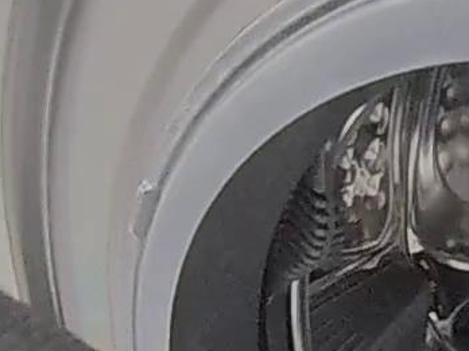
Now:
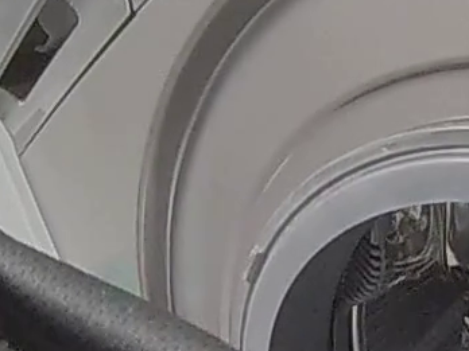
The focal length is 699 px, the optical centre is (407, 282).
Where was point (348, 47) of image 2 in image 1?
out of view
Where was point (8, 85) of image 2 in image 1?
out of view
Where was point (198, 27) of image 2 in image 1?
out of view
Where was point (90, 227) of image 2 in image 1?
out of view
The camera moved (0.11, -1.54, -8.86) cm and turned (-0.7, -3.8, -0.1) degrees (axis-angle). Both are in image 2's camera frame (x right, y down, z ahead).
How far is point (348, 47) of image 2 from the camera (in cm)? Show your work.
In image 1: out of view, so can't triangulate
Depth ~ 21.5 cm
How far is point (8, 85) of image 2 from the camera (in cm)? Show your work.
In image 1: out of view, so can't triangulate
Depth ~ 36.6 cm
